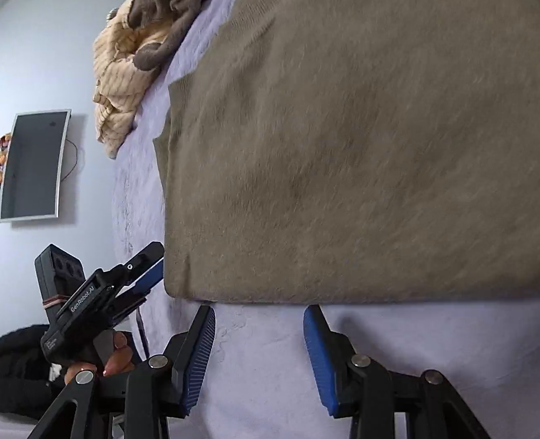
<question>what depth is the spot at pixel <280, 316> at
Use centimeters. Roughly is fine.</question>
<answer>15</answer>
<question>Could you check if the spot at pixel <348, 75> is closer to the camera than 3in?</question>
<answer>no</answer>
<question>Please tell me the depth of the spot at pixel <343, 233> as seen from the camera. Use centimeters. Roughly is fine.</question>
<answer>12</answer>
